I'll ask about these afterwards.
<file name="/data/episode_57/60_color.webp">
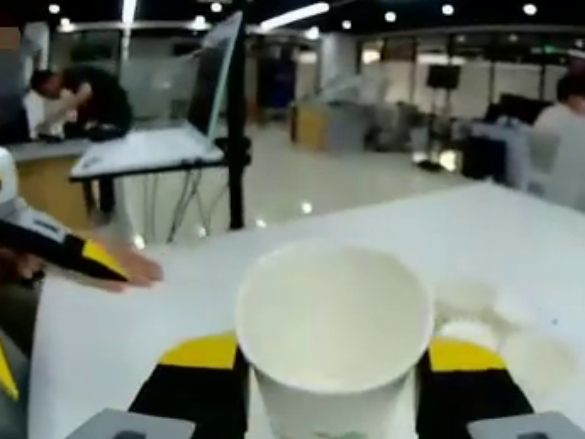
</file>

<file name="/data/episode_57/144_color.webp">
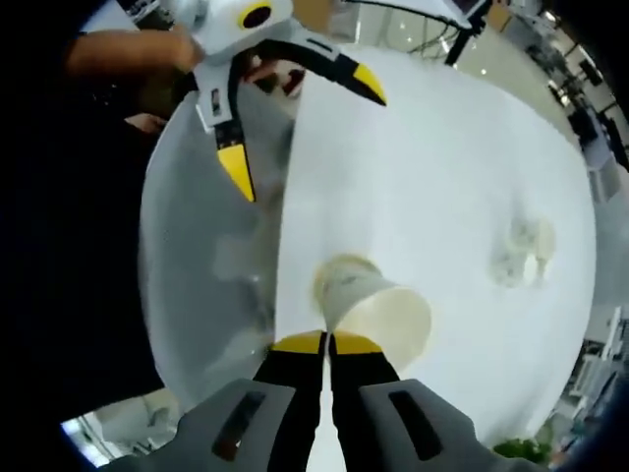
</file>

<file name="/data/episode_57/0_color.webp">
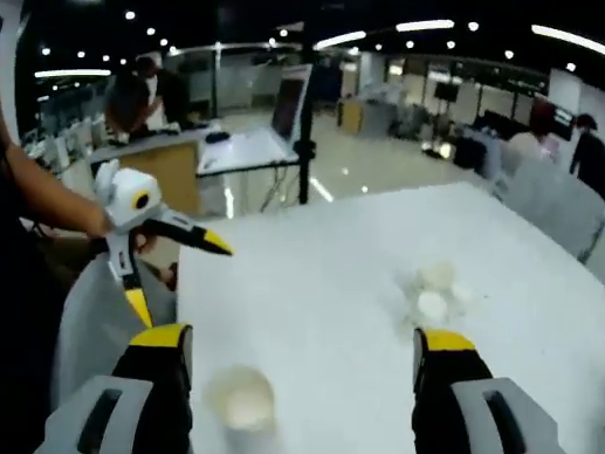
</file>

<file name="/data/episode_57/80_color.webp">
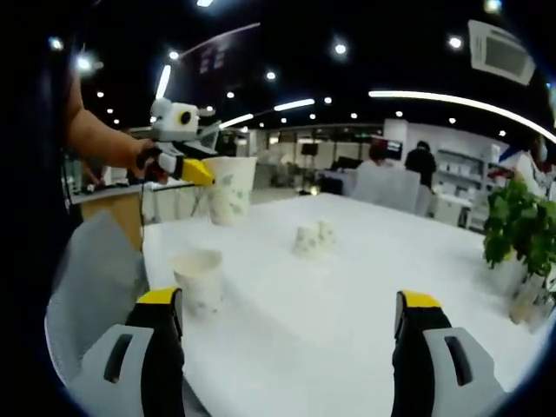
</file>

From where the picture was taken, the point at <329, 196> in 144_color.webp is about 0.29 meters away.
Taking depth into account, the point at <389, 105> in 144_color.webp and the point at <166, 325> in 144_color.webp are 0.46 meters apart.
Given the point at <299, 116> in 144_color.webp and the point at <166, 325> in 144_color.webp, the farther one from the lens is the point at <299, 116> in 144_color.webp.
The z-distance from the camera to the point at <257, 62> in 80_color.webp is 2.55 meters.
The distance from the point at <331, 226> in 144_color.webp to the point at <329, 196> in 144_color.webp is 0.04 meters.
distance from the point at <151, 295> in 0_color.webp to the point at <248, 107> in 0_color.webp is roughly 6.29 meters
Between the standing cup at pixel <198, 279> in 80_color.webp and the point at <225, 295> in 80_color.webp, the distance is 0.11 meters.
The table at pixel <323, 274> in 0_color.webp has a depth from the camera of 0.49 meters.
